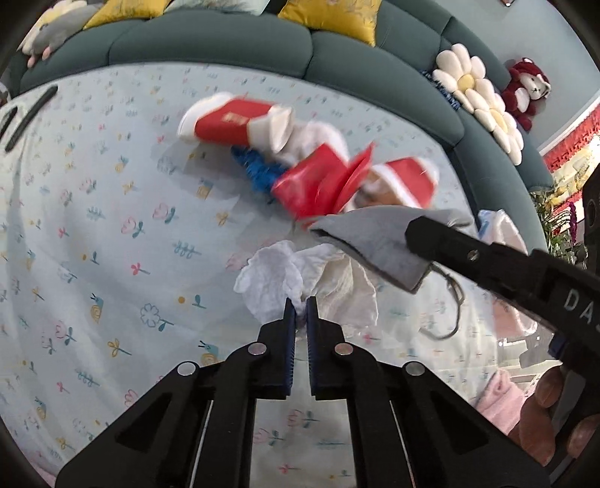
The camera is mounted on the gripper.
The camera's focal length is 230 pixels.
The spot at column 184, row 118 vs the crumpled white tissue near column 278, row 277: how much deeper into the scene is the first (cm)? Answer: Around 4.7 cm.
The blue scrunchie near column 259, row 172 vs the pouch near column 379, row 243: how much deeper into the scene is the first (cm)? Answer: Around 7.5 cm.
The spot at column 344, row 151 vs the flowered tablecloth near column 113, row 232: how much deeper into the scene is the first (cm)? Answer: Around 8.4 cm.
The spot at column 175, row 65 vs the spot at column 251, row 175: how much deeper into the scene is the first (cm)? Answer: Around 5.4 cm.
The spot at column 449, row 338 vs the spot at column 149, row 239: how much deeper into the scene is the first (cm)? Answer: Around 5.6 cm.
Estimate how far from the lens the spot at column 336, row 170 is. Measure in cm. Answer: Around 18.3 cm.
How far off is the crumpled white tissue near column 278, row 277 from the spot at column 449, row 338 (cm)? Answer: Around 22.8 cm.
